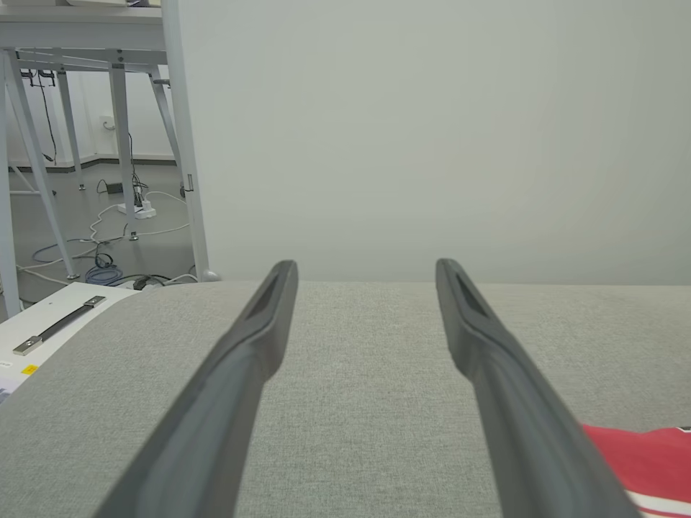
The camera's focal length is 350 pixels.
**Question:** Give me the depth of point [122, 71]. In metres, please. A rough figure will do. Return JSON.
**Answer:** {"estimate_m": 1.24}

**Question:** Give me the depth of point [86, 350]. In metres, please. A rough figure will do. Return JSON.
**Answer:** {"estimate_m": 0.39}

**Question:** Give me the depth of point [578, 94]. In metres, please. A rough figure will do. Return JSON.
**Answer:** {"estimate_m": 0.60}

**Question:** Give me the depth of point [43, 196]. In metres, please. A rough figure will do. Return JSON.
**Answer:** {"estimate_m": 1.13}

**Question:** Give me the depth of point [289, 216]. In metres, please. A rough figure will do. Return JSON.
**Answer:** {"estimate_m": 0.72}

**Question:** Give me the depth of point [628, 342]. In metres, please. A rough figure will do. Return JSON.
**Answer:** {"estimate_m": 0.39}

